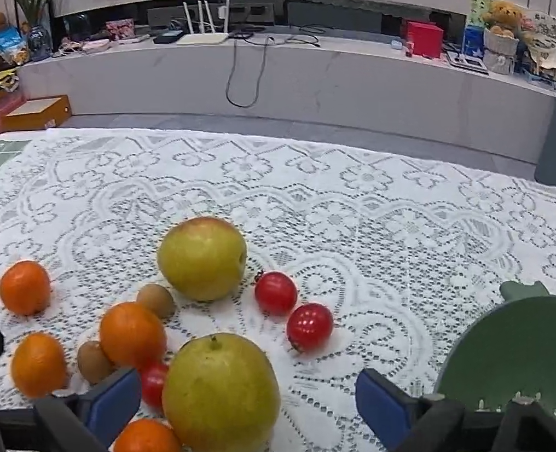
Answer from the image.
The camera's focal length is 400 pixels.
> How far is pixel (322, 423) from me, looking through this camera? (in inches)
I'd estimate 9.1 inches.
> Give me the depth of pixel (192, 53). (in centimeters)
It's 151.9 centimeters away.
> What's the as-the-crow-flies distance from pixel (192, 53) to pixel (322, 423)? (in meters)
Around 1.566 meters, point to point.
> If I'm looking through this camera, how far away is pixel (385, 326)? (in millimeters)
293 millimeters or so.
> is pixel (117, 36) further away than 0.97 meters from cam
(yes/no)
Yes
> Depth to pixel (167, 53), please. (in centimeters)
153.9 centimeters, roughly.
